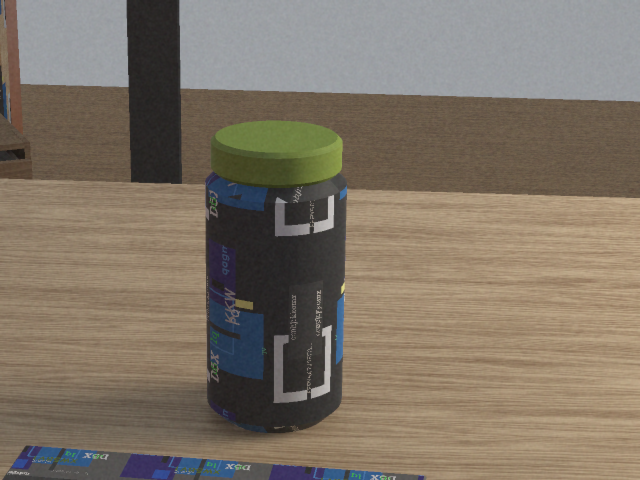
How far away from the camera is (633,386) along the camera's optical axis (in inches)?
26.77

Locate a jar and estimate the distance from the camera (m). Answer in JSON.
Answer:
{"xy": [275, 274], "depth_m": 0.597}

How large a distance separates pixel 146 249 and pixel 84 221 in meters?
0.066

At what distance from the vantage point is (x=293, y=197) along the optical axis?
1.933 ft

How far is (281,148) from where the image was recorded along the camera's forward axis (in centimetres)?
59.1

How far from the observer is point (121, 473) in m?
0.514

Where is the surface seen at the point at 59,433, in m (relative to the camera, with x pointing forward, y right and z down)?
(0.624, -0.112, 0.084)

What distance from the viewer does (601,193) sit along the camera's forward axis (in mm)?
3917

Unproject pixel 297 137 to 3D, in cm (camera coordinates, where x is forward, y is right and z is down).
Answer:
(60.7, -0.9, -4.3)

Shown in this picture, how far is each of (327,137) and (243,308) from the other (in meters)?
0.080

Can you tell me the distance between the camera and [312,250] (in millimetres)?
598

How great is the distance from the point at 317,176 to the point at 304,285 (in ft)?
0.152

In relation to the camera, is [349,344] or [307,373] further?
[349,344]

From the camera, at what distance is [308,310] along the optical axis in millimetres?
607

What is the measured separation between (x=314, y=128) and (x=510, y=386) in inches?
6.24

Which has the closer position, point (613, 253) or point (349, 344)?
point (349, 344)

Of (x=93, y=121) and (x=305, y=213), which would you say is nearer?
(x=305, y=213)

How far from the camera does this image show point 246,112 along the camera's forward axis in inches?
184.64
